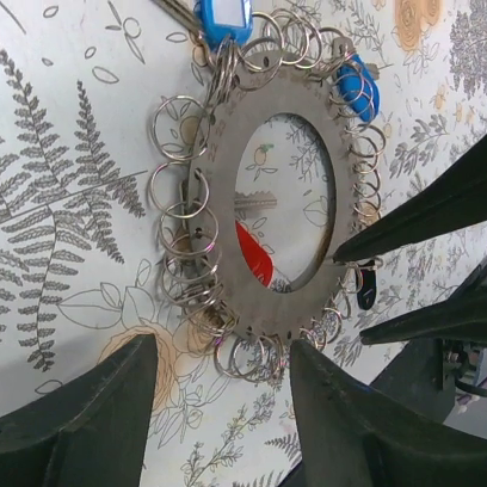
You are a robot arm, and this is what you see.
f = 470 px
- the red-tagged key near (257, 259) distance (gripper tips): 3.1 inches
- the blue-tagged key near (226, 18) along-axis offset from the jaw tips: 4.6 inches
